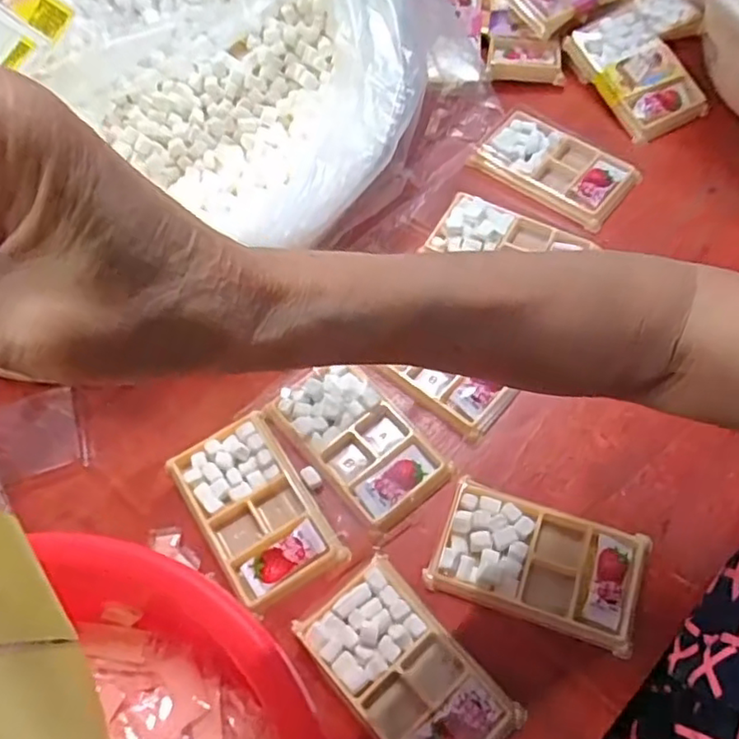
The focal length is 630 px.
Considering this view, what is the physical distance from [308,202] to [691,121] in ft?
1.199

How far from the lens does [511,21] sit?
25.66 inches

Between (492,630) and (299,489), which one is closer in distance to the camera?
(492,630)

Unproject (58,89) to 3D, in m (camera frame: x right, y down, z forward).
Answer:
(-0.242, -0.217, 0.516)

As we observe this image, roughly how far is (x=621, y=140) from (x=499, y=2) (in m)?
0.212

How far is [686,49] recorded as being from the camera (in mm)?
632

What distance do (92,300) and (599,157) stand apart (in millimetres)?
529

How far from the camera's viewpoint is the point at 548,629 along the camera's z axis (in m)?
0.394

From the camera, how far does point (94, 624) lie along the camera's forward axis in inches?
14.67

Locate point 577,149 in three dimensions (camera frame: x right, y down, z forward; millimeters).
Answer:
(187, -196, 574)

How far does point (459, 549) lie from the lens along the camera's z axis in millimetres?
413

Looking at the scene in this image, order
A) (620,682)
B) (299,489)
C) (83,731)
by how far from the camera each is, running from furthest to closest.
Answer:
(299,489) > (620,682) > (83,731)

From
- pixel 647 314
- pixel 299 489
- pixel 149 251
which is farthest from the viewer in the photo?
pixel 299 489

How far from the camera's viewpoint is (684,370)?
27.4 centimetres

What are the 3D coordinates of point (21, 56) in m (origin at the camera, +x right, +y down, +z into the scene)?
(-0.248, -0.221, 0.474)

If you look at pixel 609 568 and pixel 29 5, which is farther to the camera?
pixel 29 5

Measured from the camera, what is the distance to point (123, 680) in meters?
0.356

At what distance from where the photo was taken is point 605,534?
1.353ft

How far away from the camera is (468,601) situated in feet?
1.335

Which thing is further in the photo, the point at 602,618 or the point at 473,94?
the point at 473,94

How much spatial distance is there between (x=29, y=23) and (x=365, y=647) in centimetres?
49.9

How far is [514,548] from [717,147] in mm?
411

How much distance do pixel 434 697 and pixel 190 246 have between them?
1.078 ft
